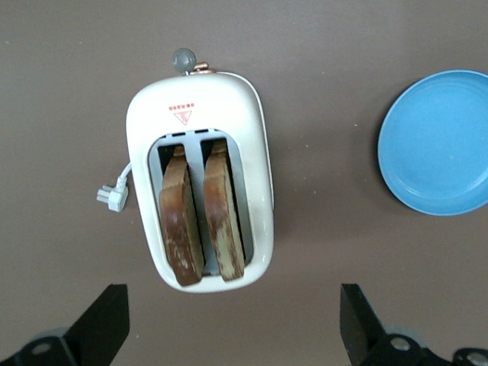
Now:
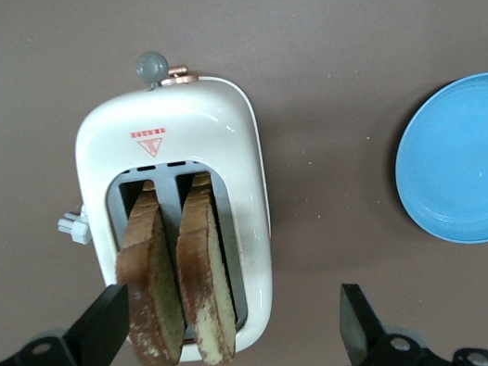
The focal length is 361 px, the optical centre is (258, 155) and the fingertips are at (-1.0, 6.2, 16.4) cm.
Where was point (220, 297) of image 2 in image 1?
[233, 228]
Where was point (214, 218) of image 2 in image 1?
[229, 174]
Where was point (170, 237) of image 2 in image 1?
[194, 189]
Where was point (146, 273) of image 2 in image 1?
[181, 204]
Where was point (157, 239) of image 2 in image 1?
[186, 186]
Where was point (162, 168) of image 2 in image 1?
[191, 134]
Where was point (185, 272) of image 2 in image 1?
[208, 201]
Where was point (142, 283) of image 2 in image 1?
[178, 210]
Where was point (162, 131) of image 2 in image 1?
[192, 105]
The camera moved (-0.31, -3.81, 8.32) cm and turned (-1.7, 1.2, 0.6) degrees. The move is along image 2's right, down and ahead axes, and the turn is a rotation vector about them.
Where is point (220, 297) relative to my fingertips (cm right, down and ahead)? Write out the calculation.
In image 1: (233, 228)
Lens distortion: small
Corrected for the turn = (233, 228) rotated by (1.7, -1.2, -0.6) degrees = (226, 217)
Parallax in y = 217 - 297 = -80 px
Pixels from centre = 217 - 155 = 62 px
Depth = (focal length · move down - pixels from centre · move ahead) / parallax = (361 · (-3.81) - 62 · 8.32) / (-80) = (-1375.41 - 515.84) / (-80) = -1891.25 / (-80) = 23.6 cm
Right of the camera = (x - centre x) · depth / focal length = (220 - 258) · 23.6 / 361 = -2.5 cm
Down from the camera = (y - centre y) · depth / focal length = (297 - 155) · 23.6 / 361 = 9.3 cm
From the fingertips = (right, down, depth) - fingertips = (-2.5, 9.3, 23.6) - (-1.0, 6.2, 16.4) = (-1.5, 3.1, 7.2) cm
Would the fingertips close on that exact spot? no
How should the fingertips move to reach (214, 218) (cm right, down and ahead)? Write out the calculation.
In image 1: (229, 174)
Lens distortion: small
Corrected for the turn = (229, 174) rotated by (1.7, -1.2, -0.6) degrees = (222, 164)
Parallax in y = 164 - 218 = -54 px
Pixels from centre = 164 - 155 = 9 px
Depth = (focal length · move down - pixels from centre · move ahead) / parallax = (361 · (-3.81) - 9 · 8.32) / (-54) = (-1375.41 - 74.88) / (-54) = -1450.29 / (-54) = 26.9 cm
Right of the camera = (x - centre x) · depth / focal length = (214 - 258) · 26.9 / 361 = -3.3 cm
Down from the camera = (y - centre y) · depth / focal length = (218 - 155) · 26.9 / 361 = 4.7 cm
From the fingertips = (right, down, depth) - fingertips = (-3.3, 4.7, 26.9) - (-1.0, 6.2, 16.4) = (-2.3, -1.5, 10.5) cm
Would the fingertips close on that exact spot? no
